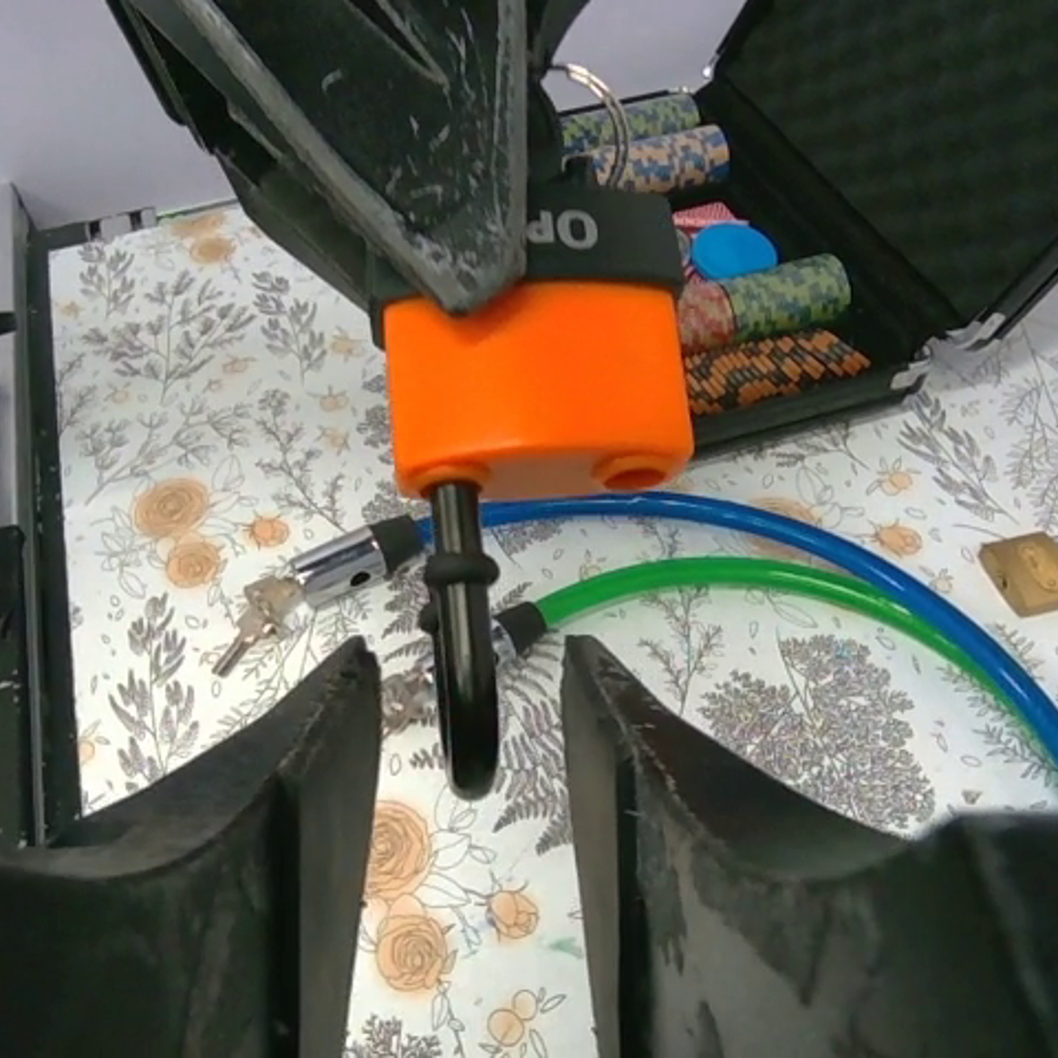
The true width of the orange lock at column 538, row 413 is four centimetres.
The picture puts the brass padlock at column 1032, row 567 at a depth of forty-two centimetres.
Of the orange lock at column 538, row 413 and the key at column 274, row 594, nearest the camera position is the orange lock.
